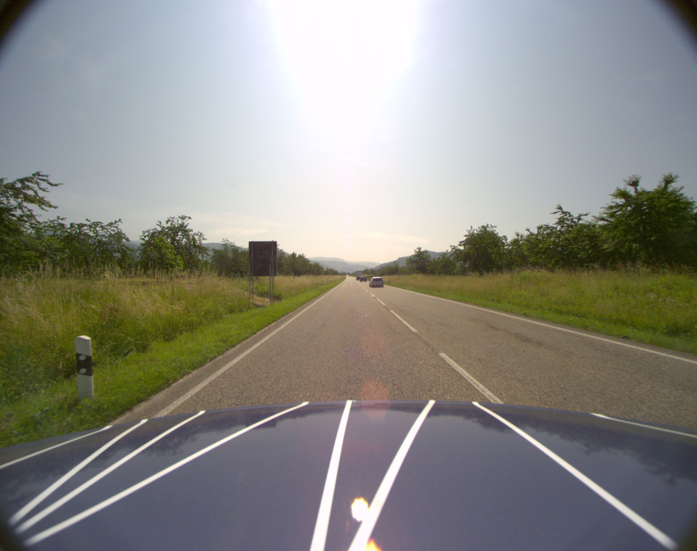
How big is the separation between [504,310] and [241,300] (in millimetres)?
11488

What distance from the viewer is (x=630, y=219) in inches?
625

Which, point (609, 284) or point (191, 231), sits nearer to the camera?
point (609, 284)

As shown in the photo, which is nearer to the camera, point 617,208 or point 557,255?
point 617,208

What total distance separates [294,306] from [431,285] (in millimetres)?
16598

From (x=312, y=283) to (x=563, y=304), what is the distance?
77.8 ft

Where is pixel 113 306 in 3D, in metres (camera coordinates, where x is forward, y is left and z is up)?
(6.43, 6.21, -0.75)

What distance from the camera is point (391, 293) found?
21.2m

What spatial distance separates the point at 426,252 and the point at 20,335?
61.8 meters

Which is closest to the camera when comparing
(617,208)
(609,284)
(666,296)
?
(666,296)

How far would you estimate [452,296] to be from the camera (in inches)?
631

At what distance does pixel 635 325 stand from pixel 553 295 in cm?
368

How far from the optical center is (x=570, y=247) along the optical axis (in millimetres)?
21169

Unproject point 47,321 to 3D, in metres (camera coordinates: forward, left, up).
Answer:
(5.06, 6.25, -0.89)

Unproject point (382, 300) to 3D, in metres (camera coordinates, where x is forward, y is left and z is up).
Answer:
(16.05, -2.12, -1.43)

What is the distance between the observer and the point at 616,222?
51.5ft

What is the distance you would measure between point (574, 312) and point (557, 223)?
21.0m

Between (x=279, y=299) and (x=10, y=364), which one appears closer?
(x=10, y=364)

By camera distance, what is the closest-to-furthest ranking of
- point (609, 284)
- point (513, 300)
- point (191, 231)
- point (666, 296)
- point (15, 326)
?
point (15, 326) → point (666, 296) → point (609, 284) → point (513, 300) → point (191, 231)

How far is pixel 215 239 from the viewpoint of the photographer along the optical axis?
2927cm

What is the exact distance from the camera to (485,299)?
47.8 ft

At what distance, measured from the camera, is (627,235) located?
15927 mm

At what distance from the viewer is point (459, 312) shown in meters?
10.3
